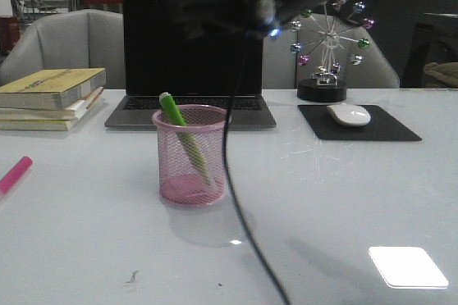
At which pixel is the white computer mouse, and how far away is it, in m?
(354, 115), 0.705 m
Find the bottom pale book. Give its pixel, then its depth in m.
(64, 125), 0.705 m
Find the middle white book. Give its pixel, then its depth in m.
(74, 111), 0.713 m
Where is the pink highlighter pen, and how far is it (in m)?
(22, 166), 0.542 m
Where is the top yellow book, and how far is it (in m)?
(45, 92), 0.698 m
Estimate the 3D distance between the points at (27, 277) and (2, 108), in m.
0.450
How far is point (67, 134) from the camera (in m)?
0.703
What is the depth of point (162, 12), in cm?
85.9
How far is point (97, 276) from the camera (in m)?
0.360
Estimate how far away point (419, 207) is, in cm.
46.5
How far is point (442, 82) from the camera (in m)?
1.595
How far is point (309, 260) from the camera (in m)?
0.380
